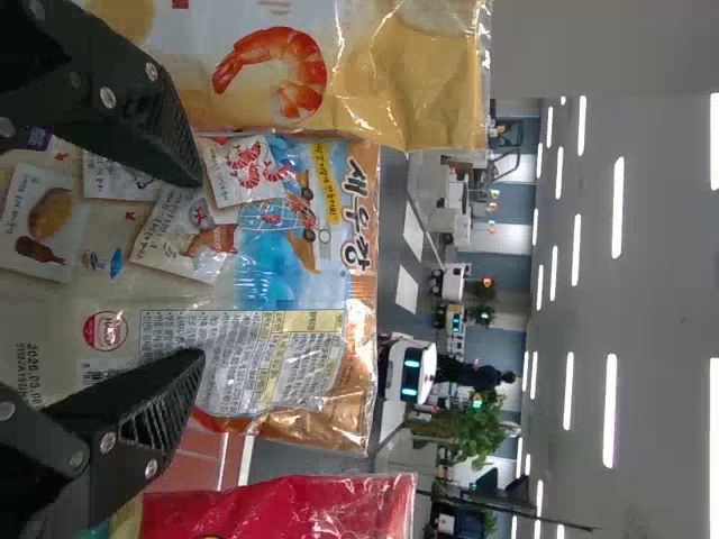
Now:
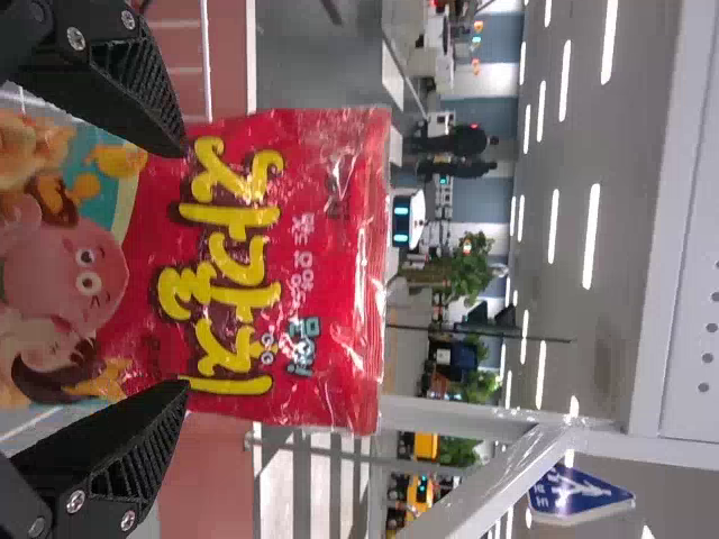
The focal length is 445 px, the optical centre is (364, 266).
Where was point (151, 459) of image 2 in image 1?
on the gripper
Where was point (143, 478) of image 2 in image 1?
on the gripper
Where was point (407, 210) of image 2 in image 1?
[418, 364]
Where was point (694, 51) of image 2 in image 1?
out of view
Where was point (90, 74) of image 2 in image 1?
on the gripper
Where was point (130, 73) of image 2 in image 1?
on the gripper
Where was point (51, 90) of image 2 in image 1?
on the gripper
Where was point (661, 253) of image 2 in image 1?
out of view
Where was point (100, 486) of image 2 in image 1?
on the gripper
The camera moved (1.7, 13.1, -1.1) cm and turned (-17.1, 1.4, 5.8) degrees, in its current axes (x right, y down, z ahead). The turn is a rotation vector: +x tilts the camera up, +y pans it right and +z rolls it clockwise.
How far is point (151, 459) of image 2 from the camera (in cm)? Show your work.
Same point in image 1: it moves with the camera, so can't triangulate
Estimated depth ≈ 12.0 cm
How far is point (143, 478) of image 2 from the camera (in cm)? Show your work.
Same point in image 1: it moves with the camera, so can't triangulate
Estimated depth ≈ 11.5 cm
